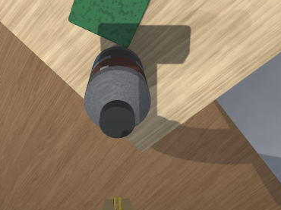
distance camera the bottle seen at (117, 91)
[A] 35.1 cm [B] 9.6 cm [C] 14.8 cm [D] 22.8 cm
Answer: [D] 22.8 cm
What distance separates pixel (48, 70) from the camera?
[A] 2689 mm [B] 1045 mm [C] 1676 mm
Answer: [B] 1045 mm
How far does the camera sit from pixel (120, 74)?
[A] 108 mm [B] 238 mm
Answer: [B] 238 mm
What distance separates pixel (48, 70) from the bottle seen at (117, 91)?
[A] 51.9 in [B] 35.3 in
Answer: [B] 35.3 in
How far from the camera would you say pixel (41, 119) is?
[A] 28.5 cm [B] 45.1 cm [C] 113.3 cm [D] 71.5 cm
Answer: [C] 113.3 cm
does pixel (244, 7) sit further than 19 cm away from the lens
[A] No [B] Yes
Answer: [B] Yes
